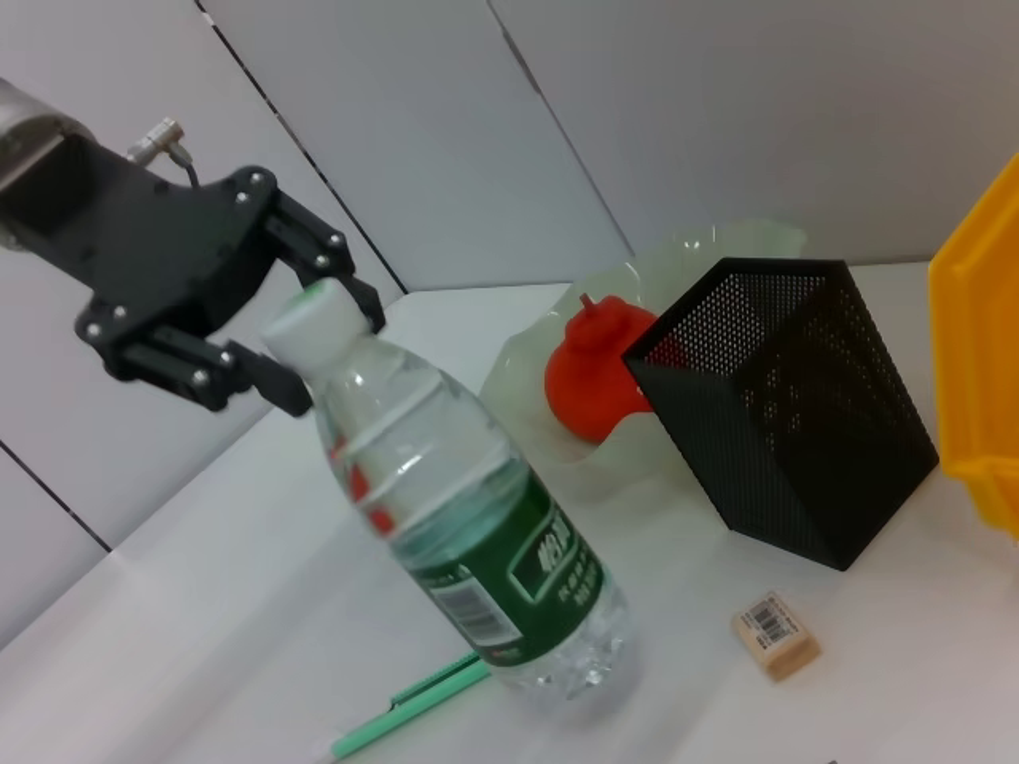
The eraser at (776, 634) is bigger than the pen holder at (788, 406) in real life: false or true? false
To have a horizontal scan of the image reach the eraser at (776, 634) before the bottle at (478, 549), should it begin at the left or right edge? right
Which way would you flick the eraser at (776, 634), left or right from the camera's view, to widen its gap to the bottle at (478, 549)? right
